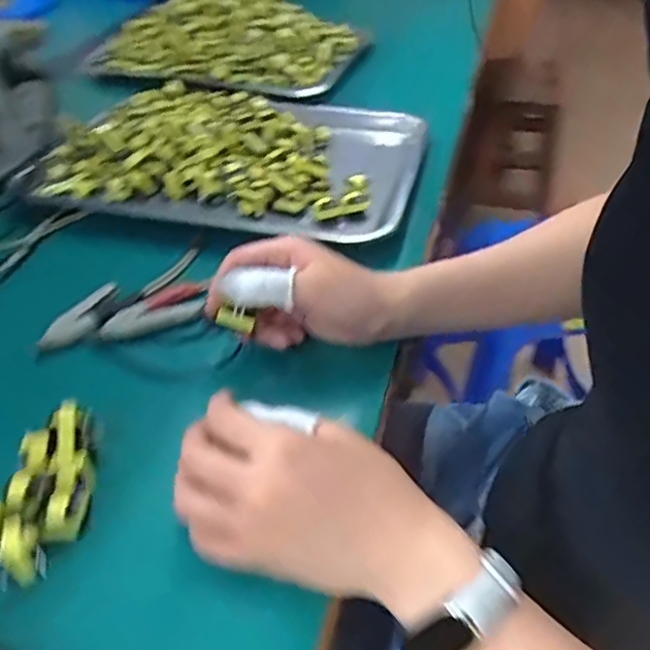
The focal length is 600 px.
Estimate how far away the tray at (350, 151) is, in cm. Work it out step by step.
Edges: (50, 199), (389, 235)
True size ≈ 36.8 cm
Apparent size = √((389 - 50)² + (235 - 199)²) = 341 px
Depth = focal length × true size / apparent size = 600 × 36.8 / 341 = 64.8 cm
